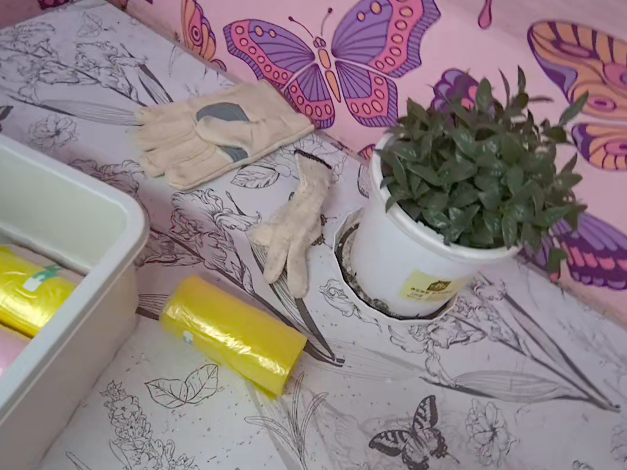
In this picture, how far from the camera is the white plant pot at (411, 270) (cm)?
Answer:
39.3 cm.
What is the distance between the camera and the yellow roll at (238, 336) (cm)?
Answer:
35.8 cm.
